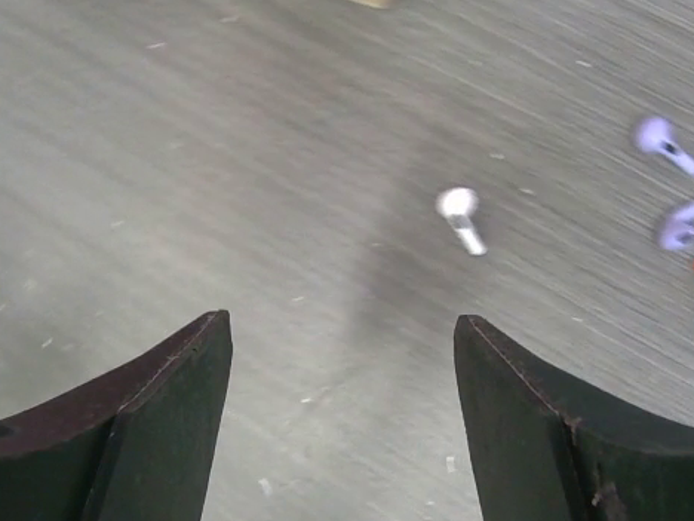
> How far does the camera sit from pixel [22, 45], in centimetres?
31.8cm
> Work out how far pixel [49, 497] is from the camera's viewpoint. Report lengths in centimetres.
6.3cm
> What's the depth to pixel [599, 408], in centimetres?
8.3cm
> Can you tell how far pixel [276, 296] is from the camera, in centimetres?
29.7cm
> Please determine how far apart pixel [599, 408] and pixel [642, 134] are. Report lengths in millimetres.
214mm
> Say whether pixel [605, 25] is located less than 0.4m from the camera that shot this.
yes
